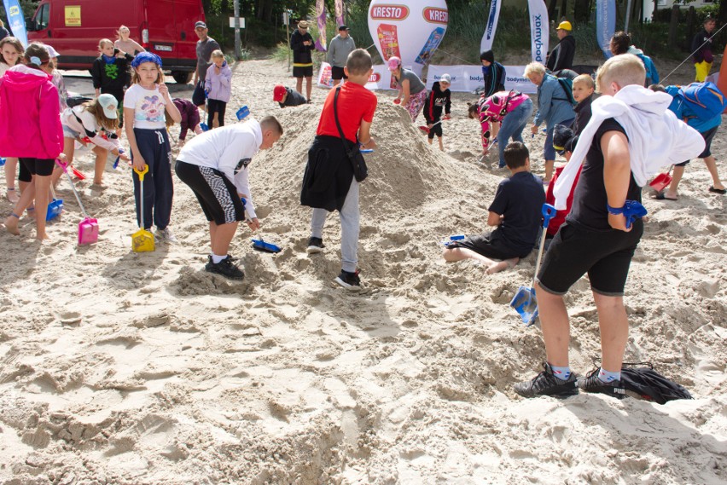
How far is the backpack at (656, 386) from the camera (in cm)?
309.8
